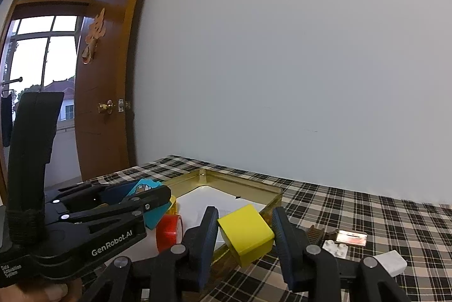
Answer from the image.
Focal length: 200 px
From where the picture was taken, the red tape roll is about 20.2 cm away.
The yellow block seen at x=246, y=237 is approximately 2.5 cm in width.
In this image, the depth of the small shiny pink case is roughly 18.7 cm.
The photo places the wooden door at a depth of 67.8 cm.
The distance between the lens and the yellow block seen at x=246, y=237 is 9.8 cm.
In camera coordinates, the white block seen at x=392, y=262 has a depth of 16.5 cm.
